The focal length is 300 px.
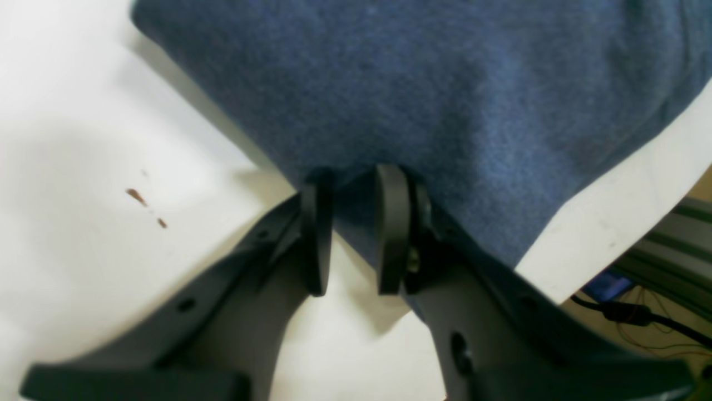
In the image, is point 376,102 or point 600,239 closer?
point 376,102

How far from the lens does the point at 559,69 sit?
13.2 centimetres

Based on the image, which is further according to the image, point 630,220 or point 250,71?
point 630,220

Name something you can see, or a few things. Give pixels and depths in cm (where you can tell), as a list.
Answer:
- T-shirt (423, 95): 12.1 cm
- frame rail (673, 222)

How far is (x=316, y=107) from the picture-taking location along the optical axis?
111 millimetres

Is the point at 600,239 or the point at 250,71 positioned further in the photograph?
the point at 600,239

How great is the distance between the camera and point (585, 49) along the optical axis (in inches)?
5.19

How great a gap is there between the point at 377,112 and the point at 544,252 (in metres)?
0.133

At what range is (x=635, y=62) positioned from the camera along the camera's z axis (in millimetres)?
136

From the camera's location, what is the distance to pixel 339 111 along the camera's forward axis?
0.373ft

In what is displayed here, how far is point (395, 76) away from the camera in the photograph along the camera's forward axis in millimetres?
117

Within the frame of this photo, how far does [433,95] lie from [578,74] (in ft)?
0.231

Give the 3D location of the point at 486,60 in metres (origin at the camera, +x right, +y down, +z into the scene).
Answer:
(0.050, -0.058, 0.121)

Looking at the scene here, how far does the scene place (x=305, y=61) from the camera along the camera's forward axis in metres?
0.108

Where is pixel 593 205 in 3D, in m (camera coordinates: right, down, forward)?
(0.132, 0.001, 0.172)

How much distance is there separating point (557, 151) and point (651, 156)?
0.078 meters

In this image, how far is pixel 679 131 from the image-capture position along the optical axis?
16.6cm

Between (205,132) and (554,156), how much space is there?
15.6 cm
